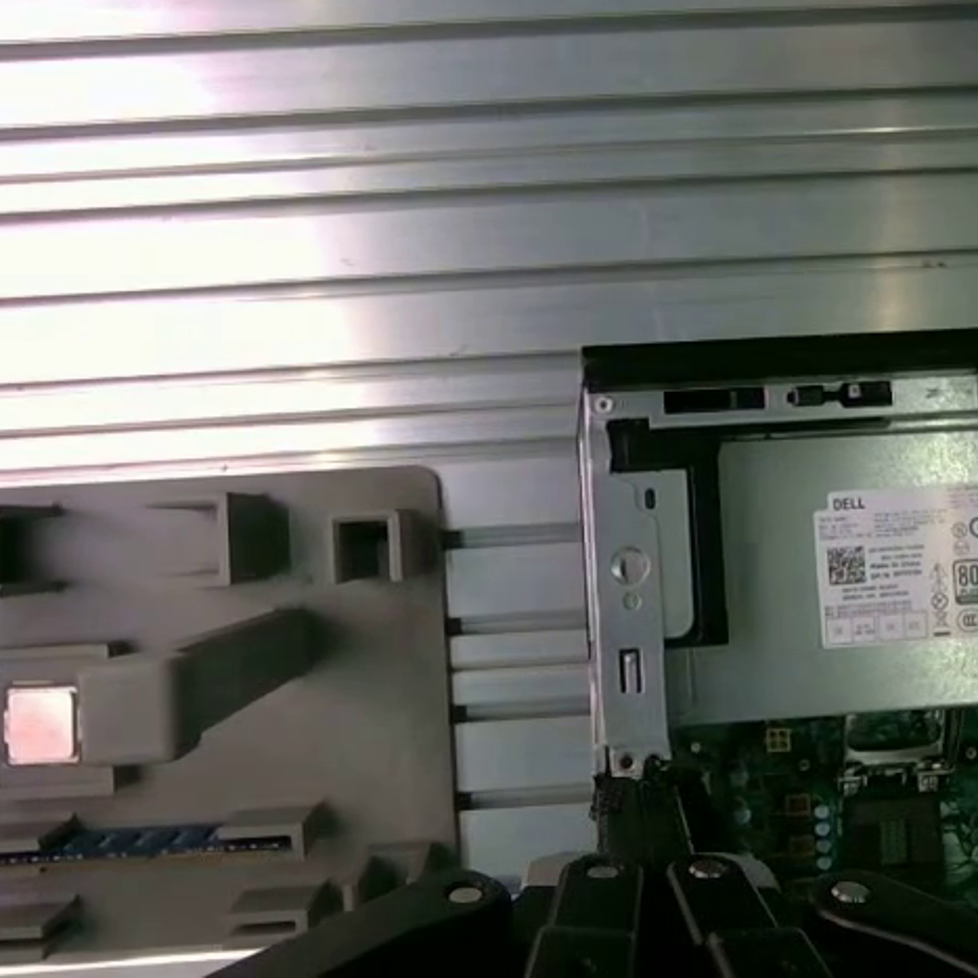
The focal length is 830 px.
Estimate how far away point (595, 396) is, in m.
0.216
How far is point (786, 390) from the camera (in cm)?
21.7
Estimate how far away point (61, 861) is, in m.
0.342
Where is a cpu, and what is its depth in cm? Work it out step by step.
Pixel: (38, 719)
Edges: (40, 685), (40, 763)
Size in pixels = 763 - 685 = 78 px
True size ≈ 3.3 cm
Distance from the camera = focal length * true size / size in pixels = 830 * 3.3 / 78 = 35.1 cm
